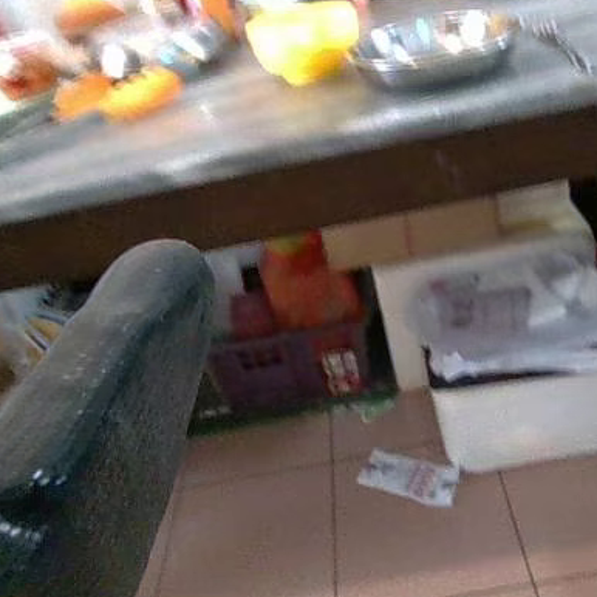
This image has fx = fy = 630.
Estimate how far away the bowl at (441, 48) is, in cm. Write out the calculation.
Real span ≈ 13.1 cm
Edges: (354, 65), (514, 35)
Span in pixels = sqrt((514 - 354)^2 + (65 - 35)^2) = 163 px
Depth = focal length * real span / span in pixels = 630 * 13.1 / 163 = 50.6 cm
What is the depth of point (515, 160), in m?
0.494
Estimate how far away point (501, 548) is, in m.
0.923
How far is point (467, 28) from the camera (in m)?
0.579
